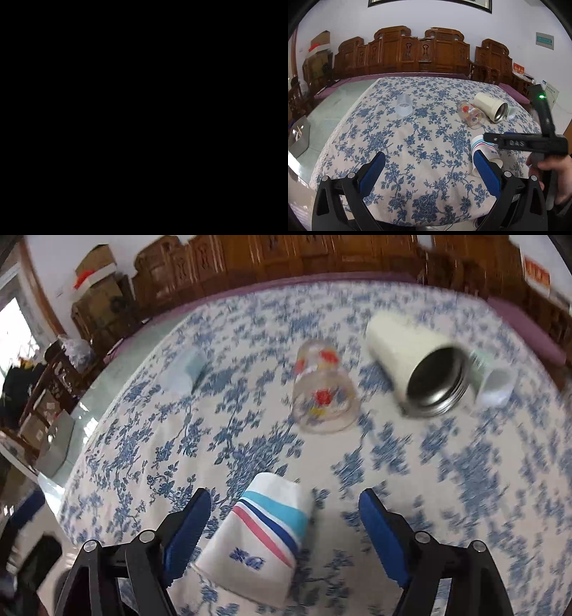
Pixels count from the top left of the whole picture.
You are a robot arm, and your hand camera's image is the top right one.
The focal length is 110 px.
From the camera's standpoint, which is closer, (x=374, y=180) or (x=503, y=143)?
(x=374, y=180)

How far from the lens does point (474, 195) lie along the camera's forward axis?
0.176 metres

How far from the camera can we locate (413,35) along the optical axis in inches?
43.96

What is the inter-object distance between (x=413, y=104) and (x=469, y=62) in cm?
120.0

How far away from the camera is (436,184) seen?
19.8 cm

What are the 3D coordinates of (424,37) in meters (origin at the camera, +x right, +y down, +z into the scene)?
(-0.068, -1.105, 1.139)

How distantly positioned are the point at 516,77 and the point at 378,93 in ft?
5.948

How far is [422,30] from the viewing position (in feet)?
3.532

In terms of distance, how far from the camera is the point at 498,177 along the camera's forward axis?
2.52 inches

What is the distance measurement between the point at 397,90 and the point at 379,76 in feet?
2.715

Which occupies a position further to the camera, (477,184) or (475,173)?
(475,173)

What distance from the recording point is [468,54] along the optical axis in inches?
48.03

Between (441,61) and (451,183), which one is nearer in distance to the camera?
(451,183)

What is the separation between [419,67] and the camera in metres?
1.285

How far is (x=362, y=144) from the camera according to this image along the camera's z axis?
0.856 ft

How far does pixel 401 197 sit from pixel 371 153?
0.445ft

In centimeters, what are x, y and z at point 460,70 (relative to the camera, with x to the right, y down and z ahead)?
(41.8, -67.0, 132.0)
